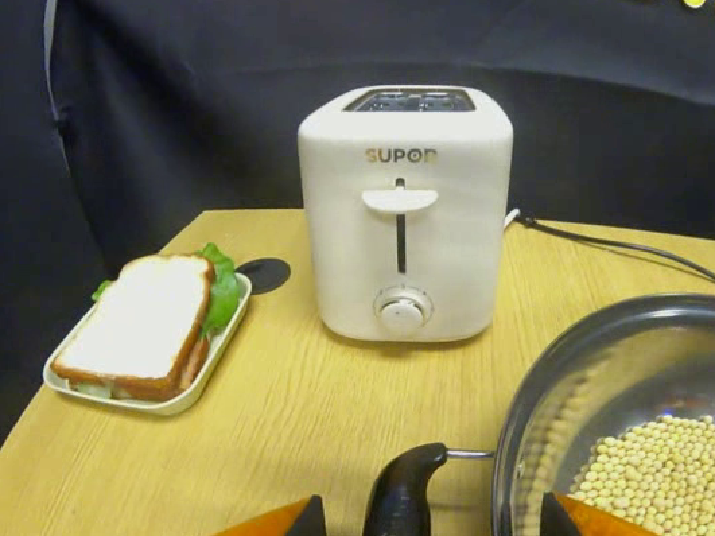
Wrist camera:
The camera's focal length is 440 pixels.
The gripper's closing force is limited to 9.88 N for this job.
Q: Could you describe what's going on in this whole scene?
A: A white toaster stands on a light wooden table in front of a dark cloth backdrop. To its left is a sandwich with green leaves on a pale tray, and to its right is a shiny metal pan holding small yellowish beans. Orange-tipped gripper fingers show at the bottom edge.
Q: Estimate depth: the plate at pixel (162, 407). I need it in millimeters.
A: 217 millimetres.
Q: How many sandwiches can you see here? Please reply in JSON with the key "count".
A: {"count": 1}
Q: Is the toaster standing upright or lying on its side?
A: Standing upright
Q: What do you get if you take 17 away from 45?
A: 28
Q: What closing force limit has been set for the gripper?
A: The gripper's closing force limit is 9.88 N.
